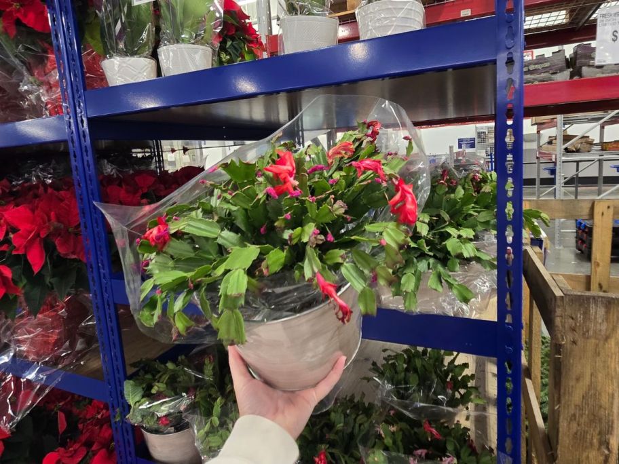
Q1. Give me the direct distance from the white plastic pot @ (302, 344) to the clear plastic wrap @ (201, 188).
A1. 10.8 in or so.

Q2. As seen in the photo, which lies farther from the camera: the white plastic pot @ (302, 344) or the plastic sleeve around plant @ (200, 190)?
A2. The plastic sleeve around plant, I'd say.

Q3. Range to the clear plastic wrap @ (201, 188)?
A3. It's roughly 29.8 in from the lens.

